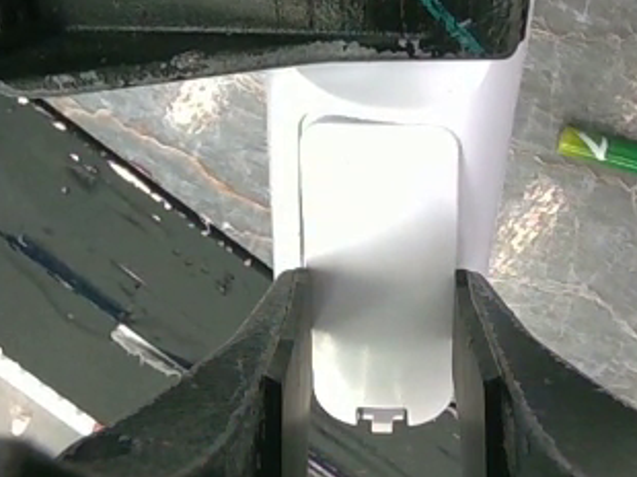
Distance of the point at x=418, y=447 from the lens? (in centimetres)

Looks like 34.8 cm.

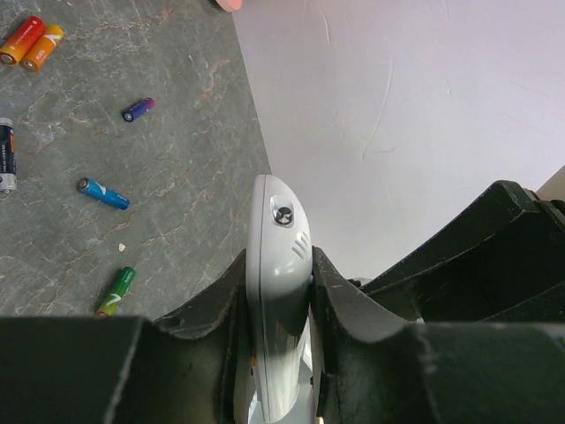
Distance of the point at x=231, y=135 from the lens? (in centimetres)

Looks like 54.2 cm.

